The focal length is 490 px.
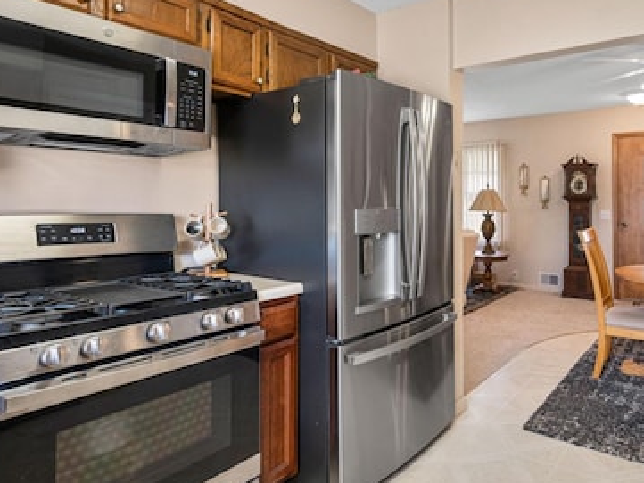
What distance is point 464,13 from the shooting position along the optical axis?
101 inches

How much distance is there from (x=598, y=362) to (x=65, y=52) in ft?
10.8

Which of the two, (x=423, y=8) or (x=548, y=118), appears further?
(x=548, y=118)

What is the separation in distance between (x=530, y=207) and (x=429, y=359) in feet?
15.1

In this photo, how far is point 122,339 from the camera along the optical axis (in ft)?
4.97

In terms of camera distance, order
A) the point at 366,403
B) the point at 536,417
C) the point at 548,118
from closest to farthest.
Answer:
the point at 366,403 < the point at 536,417 < the point at 548,118

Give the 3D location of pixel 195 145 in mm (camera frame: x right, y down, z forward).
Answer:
(-472, -384, 2035)

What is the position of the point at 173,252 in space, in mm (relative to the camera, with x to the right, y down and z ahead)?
(-606, 40, 2275)

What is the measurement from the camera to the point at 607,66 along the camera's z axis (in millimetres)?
3662

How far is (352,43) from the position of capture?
2789 millimetres

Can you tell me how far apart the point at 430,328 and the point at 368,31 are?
1.81 m

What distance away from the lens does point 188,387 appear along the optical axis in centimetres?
168

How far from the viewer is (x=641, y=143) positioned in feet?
16.9

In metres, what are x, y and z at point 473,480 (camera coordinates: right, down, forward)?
(0.68, 1.06, 2.12)

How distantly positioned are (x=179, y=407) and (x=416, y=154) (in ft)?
4.51

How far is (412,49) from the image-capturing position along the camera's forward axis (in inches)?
110

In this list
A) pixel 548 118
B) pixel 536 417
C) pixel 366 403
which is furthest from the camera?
pixel 548 118

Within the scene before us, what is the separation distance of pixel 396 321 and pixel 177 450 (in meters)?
0.96

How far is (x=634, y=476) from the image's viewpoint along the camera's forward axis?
200cm

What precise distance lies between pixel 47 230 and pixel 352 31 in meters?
1.84

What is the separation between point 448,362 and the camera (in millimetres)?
2488

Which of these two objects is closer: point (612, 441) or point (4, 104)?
point (4, 104)

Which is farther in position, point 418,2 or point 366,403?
point 418,2
